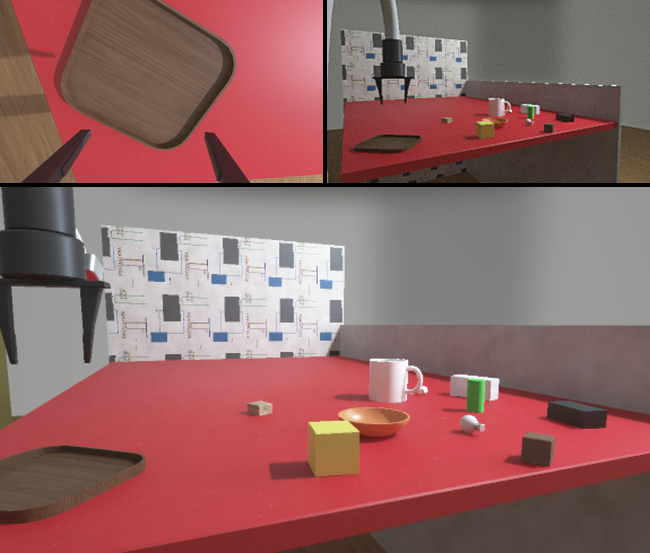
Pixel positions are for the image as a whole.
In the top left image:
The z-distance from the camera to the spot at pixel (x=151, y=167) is 11 inches.
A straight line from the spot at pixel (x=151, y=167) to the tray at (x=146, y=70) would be 5 inches long.
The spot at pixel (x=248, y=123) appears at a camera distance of 10 inches.
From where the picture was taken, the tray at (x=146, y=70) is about 9 inches away.
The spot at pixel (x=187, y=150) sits 10 inches from the camera.
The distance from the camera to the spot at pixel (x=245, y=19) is 8 inches.
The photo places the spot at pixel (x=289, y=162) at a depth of 10 inches.
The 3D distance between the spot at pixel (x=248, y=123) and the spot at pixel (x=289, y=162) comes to 3 inches.
